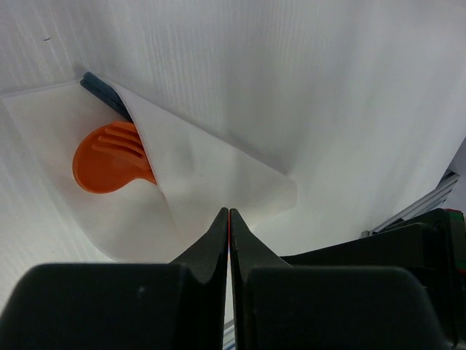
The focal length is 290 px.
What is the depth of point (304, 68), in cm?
21.3
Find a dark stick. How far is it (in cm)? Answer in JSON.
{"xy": [103, 89], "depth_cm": 14.3}
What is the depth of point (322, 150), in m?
0.286
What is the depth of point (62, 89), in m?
0.135
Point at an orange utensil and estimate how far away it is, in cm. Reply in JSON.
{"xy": [110, 156], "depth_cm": 16.1}
